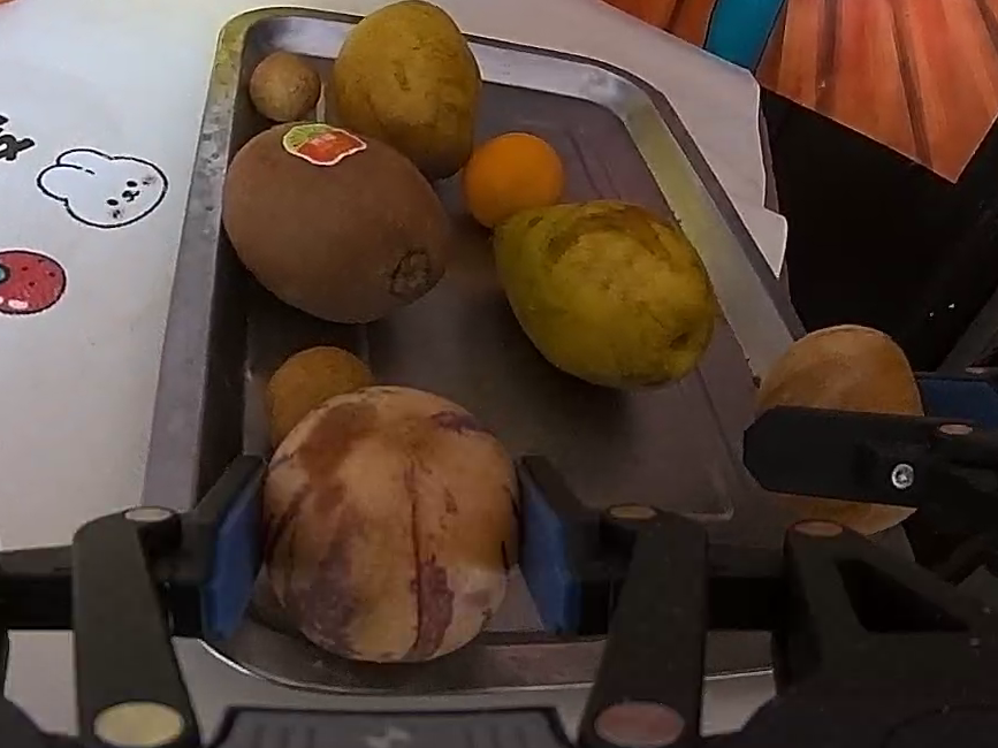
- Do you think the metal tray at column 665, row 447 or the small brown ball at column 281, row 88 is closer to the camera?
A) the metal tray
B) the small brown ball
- A
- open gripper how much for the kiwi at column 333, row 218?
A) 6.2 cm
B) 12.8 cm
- A
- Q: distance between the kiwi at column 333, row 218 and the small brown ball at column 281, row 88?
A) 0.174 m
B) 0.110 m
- B
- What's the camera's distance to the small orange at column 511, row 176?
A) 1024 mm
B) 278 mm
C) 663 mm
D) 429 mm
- B
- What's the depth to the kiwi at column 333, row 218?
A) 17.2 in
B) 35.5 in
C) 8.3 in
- C
